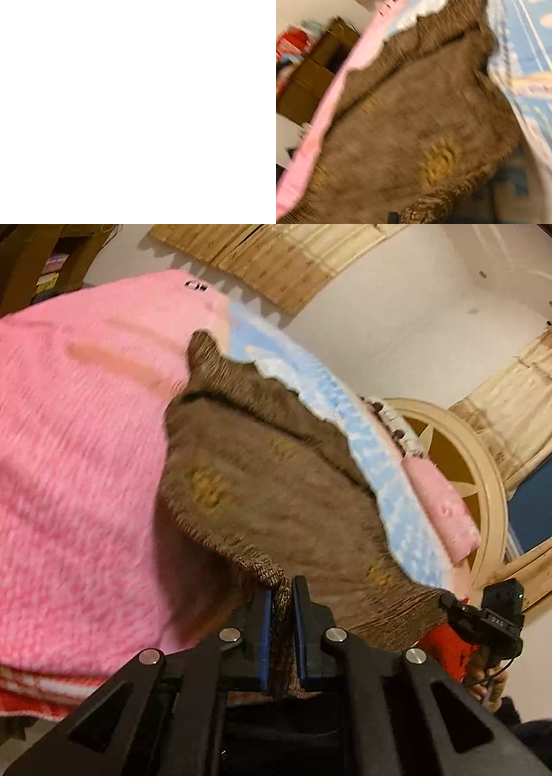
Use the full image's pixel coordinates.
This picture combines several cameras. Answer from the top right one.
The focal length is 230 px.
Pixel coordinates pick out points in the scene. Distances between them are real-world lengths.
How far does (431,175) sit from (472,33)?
0.565ft

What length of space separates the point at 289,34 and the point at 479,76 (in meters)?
2.419

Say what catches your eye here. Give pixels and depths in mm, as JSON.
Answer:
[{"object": "shelf", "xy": [319, 66], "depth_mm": 1854}, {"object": "garment", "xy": [410, 138], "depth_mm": 229}]

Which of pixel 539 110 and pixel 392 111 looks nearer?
pixel 539 110

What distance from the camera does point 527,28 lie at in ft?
0.622

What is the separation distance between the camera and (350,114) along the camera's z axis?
0.408 m

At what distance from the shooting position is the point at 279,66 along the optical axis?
1814mm

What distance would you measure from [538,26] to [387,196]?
0.213 metres

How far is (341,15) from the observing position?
230.9 cm

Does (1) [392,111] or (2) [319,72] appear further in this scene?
(2) [319,72]

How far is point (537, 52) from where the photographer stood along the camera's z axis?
16.5cm

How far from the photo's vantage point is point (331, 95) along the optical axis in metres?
0.625

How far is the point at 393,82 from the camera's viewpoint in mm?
349

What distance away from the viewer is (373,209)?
206mm

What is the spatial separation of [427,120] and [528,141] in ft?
0.349

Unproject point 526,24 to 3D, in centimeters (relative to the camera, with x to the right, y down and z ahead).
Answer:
(10.6, -8.9, 19.4)

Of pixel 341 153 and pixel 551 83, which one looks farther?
pixel 341 153

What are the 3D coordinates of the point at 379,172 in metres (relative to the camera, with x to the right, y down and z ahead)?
(-0.036, 0.063, 0.233)
